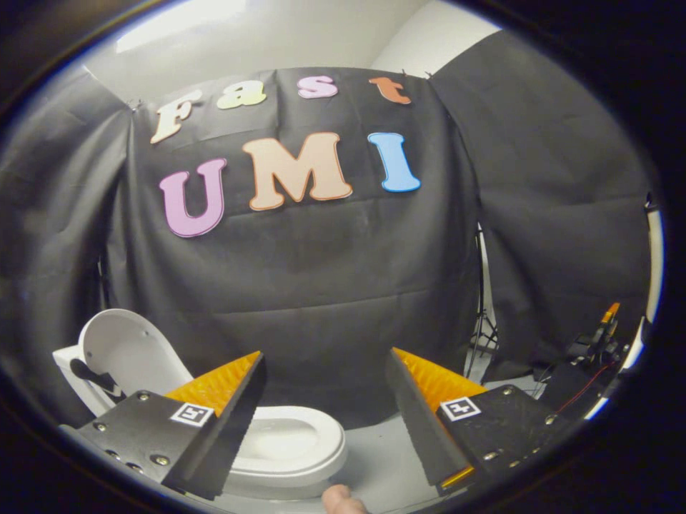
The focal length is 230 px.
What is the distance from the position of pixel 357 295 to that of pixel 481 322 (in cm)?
64.9

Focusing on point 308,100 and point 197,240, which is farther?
point 308,100

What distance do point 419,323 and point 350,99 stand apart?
1.147 m

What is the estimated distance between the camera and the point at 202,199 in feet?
2.434

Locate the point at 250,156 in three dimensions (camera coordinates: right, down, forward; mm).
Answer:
(-340, -440, 760)

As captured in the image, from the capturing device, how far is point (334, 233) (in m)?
0.793

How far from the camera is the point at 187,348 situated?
68.2cm

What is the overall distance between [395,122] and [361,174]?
1.268ft

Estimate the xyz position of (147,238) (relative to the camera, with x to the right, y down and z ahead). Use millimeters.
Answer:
(-767, -98, 688)

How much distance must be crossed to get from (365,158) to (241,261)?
63.6 centimetres

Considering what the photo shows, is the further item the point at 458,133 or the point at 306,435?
the point at 458,133

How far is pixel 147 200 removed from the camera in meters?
0.701

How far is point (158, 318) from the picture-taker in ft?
2.205

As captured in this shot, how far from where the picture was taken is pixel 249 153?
759 millimetres

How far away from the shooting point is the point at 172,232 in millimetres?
714

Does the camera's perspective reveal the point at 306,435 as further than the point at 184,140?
No

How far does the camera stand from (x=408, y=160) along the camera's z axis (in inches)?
33.68
